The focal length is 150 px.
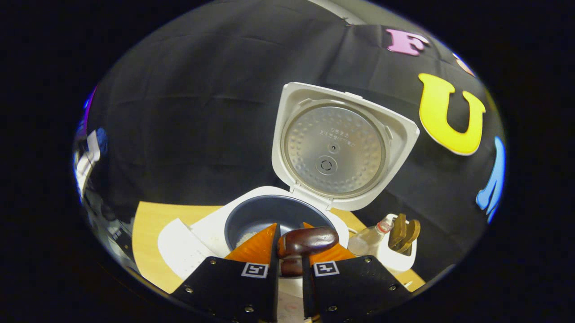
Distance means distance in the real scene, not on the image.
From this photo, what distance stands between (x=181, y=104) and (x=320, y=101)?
2.082 ft

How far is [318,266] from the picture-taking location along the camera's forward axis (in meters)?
0.062

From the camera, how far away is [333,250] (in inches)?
3.32

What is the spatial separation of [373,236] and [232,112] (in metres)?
0.699

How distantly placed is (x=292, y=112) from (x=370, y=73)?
0.504 metres

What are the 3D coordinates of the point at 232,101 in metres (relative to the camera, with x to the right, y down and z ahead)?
(-0.245, -0.318, 0.551)

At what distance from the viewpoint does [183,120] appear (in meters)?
0.513

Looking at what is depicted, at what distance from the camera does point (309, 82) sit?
54.3 cm

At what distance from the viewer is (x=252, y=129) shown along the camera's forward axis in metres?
0.633

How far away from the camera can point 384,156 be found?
0.188m

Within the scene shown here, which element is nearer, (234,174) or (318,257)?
(318,257)

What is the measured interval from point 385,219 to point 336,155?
16.9 cm

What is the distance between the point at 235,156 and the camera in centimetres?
69.9

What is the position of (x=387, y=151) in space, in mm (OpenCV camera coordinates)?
(149, -22, 182)

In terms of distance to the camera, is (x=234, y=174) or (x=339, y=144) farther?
(x=234, y=174)

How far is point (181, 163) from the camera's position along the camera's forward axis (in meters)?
0.605

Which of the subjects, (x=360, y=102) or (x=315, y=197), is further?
(x=315, y=197)

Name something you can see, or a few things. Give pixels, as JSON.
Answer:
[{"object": "white rice cooker", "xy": [211, 233]}, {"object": "white chopstick holder", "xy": [399, 256]}, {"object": "small glass bottle", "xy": [368, 240]}, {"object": "dark wooden spoon", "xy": [307, 241]}, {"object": "little white rice", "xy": [245, 238]}]
